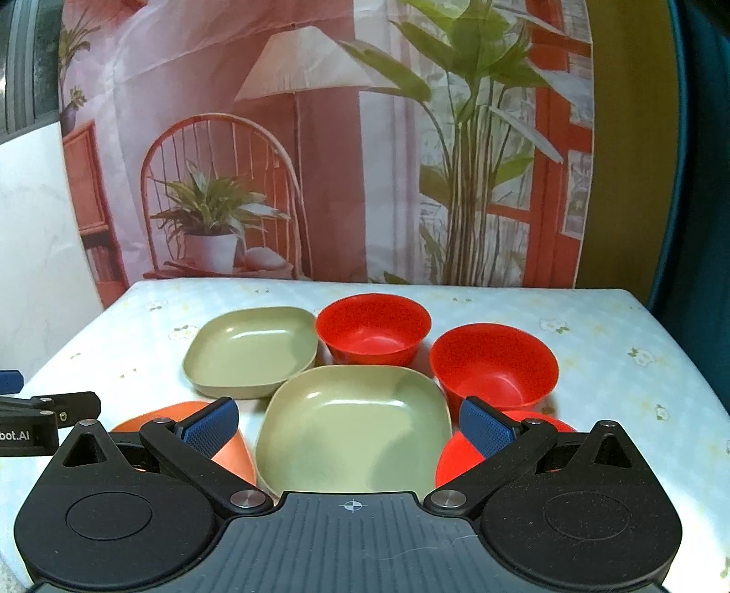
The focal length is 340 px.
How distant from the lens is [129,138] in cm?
57.6

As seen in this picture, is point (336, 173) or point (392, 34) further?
point (336, 173)

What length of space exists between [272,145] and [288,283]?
0.25 m

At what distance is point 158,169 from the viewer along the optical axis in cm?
60.5

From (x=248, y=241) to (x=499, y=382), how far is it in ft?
1.74

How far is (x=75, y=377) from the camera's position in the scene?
0.36m

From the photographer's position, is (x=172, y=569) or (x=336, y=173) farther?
(x=336, y=173)

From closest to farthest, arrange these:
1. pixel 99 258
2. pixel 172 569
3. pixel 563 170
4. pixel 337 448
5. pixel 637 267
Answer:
pixel 172 569, pixel 337 448, pixel 563 170, pixel 637 267, pixel 99 258

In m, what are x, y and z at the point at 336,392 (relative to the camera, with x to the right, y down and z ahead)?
(-0.012, 0.065, 0.308)

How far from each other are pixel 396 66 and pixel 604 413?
0.54 metres

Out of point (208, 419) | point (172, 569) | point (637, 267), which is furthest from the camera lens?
point (637, 267)

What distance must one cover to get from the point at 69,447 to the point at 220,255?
67.0 centimetres

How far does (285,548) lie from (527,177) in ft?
1.88

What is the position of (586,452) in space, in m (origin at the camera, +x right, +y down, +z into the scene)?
(0.057, 0.032, 0.064)

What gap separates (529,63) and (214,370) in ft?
2.03

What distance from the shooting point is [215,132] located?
1.770ft

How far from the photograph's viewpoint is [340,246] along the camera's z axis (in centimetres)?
61.5

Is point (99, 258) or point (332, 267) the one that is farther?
point (99, 258)

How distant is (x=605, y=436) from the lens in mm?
70

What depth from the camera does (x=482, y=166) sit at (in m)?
0.47

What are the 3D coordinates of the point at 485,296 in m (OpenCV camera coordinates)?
(0.202, -0.037, 0.486)

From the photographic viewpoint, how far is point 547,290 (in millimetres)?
500

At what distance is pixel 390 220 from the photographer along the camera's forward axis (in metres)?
0.56
